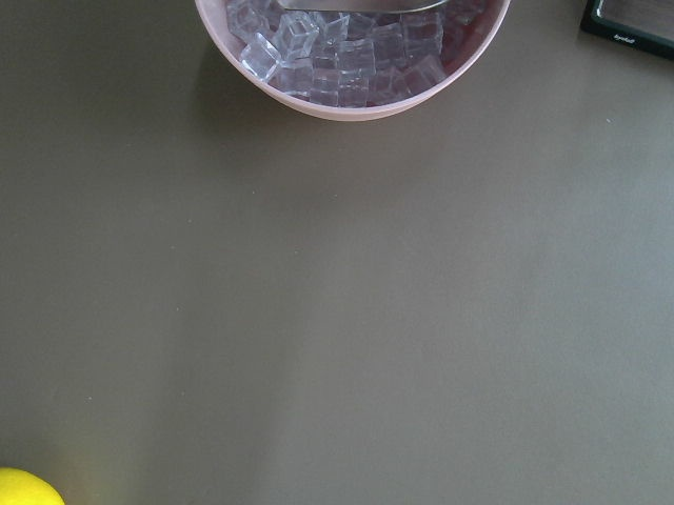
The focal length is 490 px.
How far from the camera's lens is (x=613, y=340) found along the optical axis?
376mm

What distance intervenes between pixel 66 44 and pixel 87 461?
0.330 meters

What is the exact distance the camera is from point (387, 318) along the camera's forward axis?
37.8cm

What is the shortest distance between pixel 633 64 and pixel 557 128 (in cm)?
8.2

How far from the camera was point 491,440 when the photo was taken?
37.2cm

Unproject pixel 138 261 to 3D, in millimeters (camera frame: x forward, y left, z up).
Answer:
(381, 156, -8)

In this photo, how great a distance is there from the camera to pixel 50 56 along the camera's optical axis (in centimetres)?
39.1

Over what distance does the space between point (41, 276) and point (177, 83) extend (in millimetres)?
185

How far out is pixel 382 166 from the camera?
0.385 metres

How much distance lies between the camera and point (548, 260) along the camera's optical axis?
380 mm

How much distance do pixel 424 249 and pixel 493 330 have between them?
82 mm

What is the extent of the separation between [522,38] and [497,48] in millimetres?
22

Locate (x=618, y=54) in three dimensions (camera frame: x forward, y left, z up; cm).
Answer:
(38.9, -22.5, 15.8)

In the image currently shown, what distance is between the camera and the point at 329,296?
0.379m

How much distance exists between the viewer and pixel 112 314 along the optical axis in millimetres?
378

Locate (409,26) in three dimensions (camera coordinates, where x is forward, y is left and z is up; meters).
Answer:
(0.326, -0.047, 0.150)

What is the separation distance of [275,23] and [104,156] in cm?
17.2

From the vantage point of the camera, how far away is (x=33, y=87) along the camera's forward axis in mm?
389
